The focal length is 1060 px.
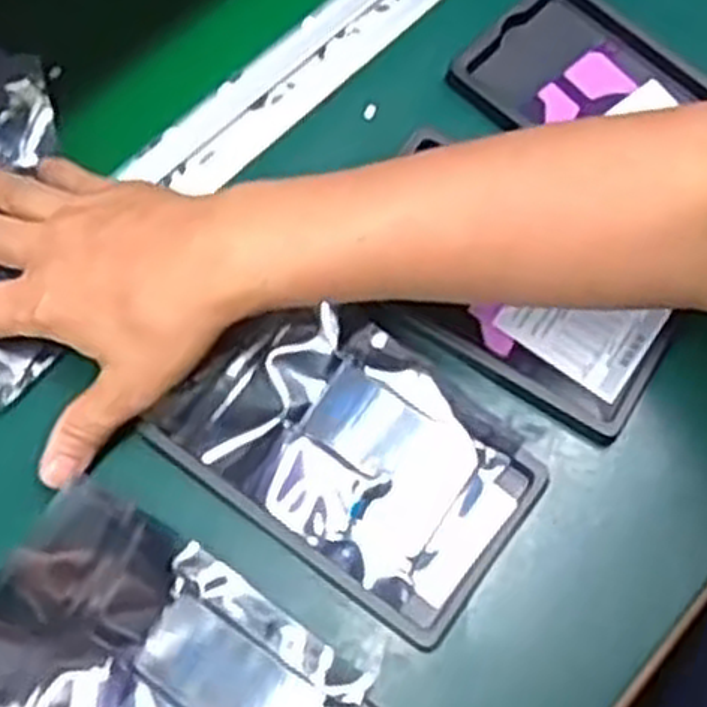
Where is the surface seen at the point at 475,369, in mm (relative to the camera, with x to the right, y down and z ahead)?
(56, 7, 484)

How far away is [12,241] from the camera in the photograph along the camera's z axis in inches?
18.42

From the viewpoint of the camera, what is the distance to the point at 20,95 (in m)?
0.529

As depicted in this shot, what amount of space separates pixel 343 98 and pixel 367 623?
0.260 meters

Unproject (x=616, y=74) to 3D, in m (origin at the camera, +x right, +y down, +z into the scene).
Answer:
(0.138, -0.148, 0.535)

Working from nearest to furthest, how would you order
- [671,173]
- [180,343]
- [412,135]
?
[671,173]
[180,343]
[412,135]

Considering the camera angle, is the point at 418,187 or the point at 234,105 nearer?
the point at 418,187

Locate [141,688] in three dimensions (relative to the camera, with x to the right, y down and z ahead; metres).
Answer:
(-0.082, 0.132, 0.453)

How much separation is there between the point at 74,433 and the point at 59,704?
0.105 m

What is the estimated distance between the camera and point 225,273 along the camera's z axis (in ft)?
1.377

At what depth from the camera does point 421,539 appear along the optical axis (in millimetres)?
467

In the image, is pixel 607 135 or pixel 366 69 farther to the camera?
pixel 366 69

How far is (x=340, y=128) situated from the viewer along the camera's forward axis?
53.6 cm

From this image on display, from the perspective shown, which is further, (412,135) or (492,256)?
(412,135)

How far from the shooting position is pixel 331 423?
1.579 feet

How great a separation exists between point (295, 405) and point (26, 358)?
0.398ft

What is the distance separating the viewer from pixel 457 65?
1.735ft

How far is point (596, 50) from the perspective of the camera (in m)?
0.540

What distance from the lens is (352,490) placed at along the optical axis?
475 millimetres

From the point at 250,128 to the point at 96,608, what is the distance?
24.2 cm

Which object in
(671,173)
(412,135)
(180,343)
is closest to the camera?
(671,173)

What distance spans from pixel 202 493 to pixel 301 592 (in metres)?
0.060

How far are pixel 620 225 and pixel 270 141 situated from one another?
21.6cm
